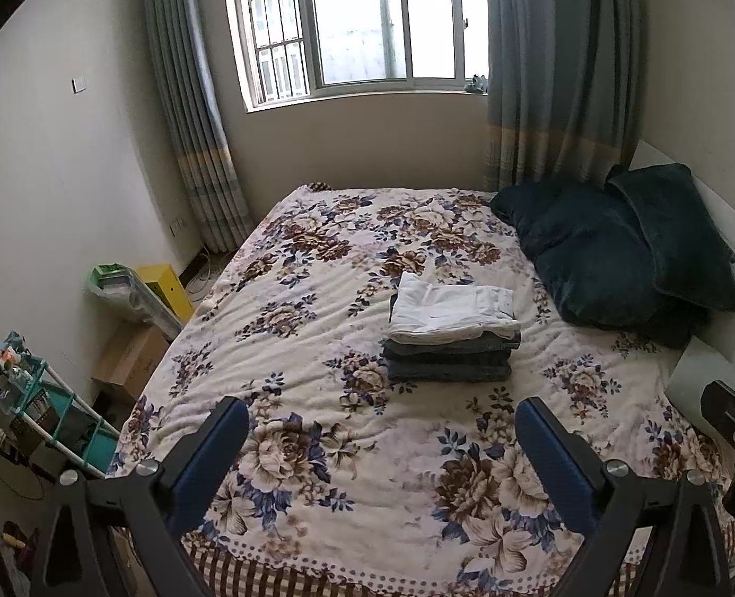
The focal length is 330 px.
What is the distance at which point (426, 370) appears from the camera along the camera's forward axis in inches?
28.84

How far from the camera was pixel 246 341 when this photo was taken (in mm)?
892

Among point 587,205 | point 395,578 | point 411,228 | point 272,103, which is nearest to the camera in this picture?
point 395,578

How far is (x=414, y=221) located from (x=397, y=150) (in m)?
0.615

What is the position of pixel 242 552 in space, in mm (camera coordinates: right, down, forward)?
(-254, 498, 463)

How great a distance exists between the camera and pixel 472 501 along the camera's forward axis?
1.722 ft

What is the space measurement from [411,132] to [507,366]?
1342 mm

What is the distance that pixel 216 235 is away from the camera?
2076mm

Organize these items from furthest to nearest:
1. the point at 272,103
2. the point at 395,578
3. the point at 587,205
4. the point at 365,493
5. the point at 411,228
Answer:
the point at 272,103 > the point at 411,228 > the point at 587,205 > the point at 365,493 > the point at 395,578

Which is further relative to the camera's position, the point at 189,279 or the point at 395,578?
the point at 189,279

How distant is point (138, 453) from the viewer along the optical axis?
65.9cm

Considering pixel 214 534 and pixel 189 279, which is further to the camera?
pixel 189 279

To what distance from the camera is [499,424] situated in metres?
0.642

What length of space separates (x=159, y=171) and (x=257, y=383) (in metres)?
1.708

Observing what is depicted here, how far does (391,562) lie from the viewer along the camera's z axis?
448mm

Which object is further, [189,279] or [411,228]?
[189,279]

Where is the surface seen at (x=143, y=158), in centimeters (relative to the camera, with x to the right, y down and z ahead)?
(-136.0, -85.4, 149.7)

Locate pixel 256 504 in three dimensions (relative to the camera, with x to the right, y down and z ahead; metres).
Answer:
(-0.235, 0.424, 0.548)

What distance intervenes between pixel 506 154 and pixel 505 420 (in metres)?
1.287

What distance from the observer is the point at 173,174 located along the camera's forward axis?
177.8 centimetres

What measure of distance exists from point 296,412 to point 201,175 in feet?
5.802

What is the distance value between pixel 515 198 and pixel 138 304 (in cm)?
176.9

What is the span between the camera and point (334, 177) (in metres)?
1.838
